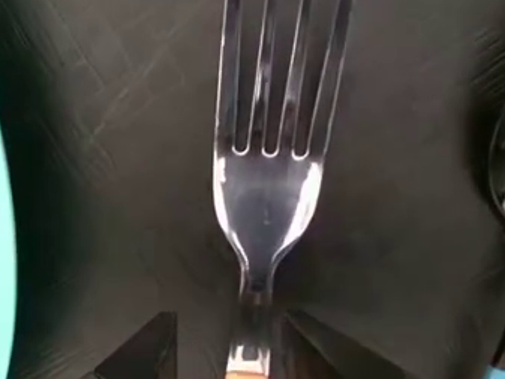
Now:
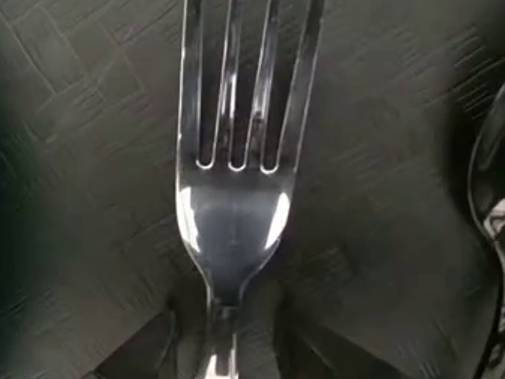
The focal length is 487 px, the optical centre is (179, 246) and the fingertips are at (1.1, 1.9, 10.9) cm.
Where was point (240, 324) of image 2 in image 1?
[271, 302]
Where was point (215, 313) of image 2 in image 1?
[246, 294]
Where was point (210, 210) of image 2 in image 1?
[244, 193]
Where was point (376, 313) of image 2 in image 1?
[402, 295]
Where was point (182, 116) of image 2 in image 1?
[220, 102]
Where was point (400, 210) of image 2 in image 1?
[424, 194]
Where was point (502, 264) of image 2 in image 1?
out of view
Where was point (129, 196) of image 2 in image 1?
[171, 183]
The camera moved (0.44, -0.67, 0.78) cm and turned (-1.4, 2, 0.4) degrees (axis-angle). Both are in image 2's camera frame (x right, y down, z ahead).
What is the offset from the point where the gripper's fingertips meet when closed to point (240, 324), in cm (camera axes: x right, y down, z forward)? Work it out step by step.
Same point in image 1: (271, 302)
Lens distortion: small
With the camera's turn undone = (271, 302) rotated by (1.4, -2, -0.4) degrees = (254, 289)
Disparity in y = 289 - 324 = -35 px
Pixels from centre = 289 - 246 = 43 px
Depth = (focal length * move down - pixels from centre * move ahead) / disparity = (487 * (-0.67) - 43 * 0.78) / (-35) = (-326.29 - 33.54) / (-35) = -359.83 / (-35) = 10.3 cm
Right of the camera = (x - centre x) * depth / focal length = (240 - 179) * 10.3 / 487 = 1.3 cm
Down from the camera = (y - centre y) * depth / focal length = (324 - 246) * 10.3 / 487 = 1.6 cm
From the fingertips = (right, down, depth) - fingertips = (1.3, 1.6, 10.3) - (1.1, 1.9, 10.9) = (0.2, -0.3, -0.6) cm
Is that point where the fingertips would close? yes
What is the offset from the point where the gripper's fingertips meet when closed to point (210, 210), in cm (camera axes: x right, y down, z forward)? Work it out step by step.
Same point in image 1: (244, 193)
Lens distortion: small
With the camera's turn undone = (244, 193) rotated by (1.4, -2, -0.4) degrees = (227, 181)
Disparity in y = 181 - 210 = -29 px
Pixels from centre = 181 - 246 = -65 px
Depth = (focal length * move down - pixels from centre * move ahead) / disparity = (487 * (-0.67) - (-65) * 0.78) / (-29) = (-326.29 - (-50.7)) / (-29) = -275.59 / (-29) = 9.5 cm
Right of the camera = (x - centre x) * depth / focal length = (210 - 179) * 9.5 / 487 = 0.6 cm
Down from the camera = (y - centre y) * depth / focal length = (210 - 246) * 9.5 / 487 = -0.7 cm
From the fingertips = (right, down, depth) - fingertips = (0.6, -0.7, 9.5) - (1.1, 1.9, 10.9) = (-0.5, -2.6, -1.4) cm
Is that point where the fingertips would close? no
